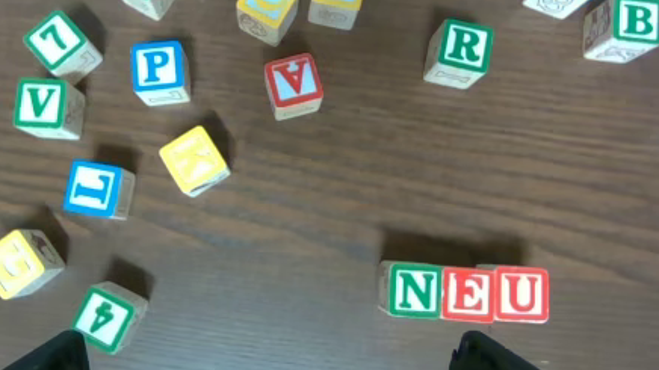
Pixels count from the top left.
> If pixels are streamed from the bottom row upward, does the yellow-topped cube at pixel 191,156 arrive after the yellow-edged cube at pixel 268,3?
no
> With respect to the yellow-topped cube at pixel 191,156, does a rightward slide of the gripper in the camera image move it away from it or toward it?
away from it
> Suppose the image is a map with north at the bottom. Is the yellow-topped cube at pixel 191,156 north of the yellow-edged cube at pixel 268,3?
yes
